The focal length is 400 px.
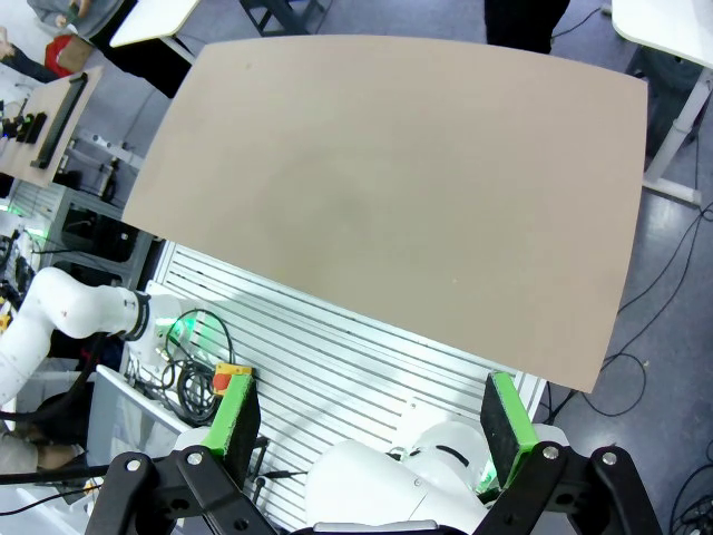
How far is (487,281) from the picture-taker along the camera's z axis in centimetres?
63.2

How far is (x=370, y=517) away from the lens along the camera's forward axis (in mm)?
373

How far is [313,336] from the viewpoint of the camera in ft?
2.884

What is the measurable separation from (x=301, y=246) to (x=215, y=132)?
1.407ft

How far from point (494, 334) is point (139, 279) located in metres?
2.194

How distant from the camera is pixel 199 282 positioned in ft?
3.397

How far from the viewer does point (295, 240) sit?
776mm

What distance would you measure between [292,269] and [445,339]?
317 millimetres

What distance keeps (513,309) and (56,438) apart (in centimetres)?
220.3

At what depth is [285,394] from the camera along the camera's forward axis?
2.878 feet

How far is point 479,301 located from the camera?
0.631m

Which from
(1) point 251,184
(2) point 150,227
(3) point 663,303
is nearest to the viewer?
(1) point 251,184

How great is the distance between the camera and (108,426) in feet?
3.288

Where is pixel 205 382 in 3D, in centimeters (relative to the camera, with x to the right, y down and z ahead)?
(-38.7, 27.1, 95.0)

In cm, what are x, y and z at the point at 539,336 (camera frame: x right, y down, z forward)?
(28.4, 9.4, 58.4)

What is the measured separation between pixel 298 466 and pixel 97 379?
72.1 centimetres

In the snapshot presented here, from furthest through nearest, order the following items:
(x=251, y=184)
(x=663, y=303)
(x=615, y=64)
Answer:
(x=615, y=64) > (x=663, y=303) > (x=251, y=184)

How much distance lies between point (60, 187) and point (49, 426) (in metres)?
1.201

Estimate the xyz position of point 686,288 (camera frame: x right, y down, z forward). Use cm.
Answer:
(125.8, 4.7, 118.0)

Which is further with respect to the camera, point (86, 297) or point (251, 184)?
point (251, 184)

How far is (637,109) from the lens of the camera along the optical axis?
58.1 cm

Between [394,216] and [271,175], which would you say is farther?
[271,175]

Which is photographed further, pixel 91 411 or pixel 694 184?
pixel 694 184
